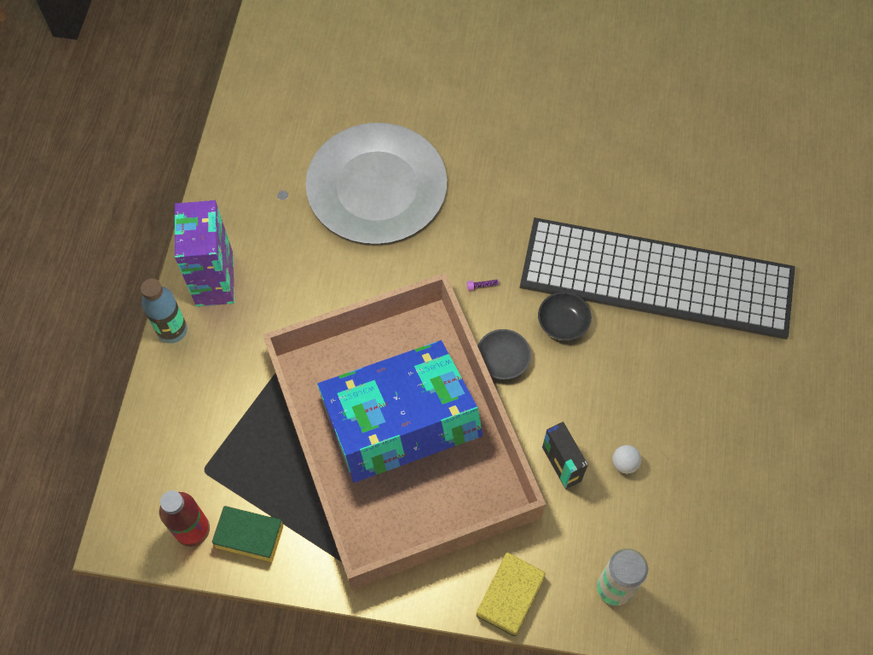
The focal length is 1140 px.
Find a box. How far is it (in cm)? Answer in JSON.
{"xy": [400, 410], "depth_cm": 166.3}
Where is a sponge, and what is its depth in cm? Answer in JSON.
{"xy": [511, 594], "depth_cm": 163.1}
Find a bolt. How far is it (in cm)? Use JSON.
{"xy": [481, 284], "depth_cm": 185.6}
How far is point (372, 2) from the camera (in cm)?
211.2
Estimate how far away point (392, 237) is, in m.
1.886
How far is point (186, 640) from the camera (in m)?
2.410
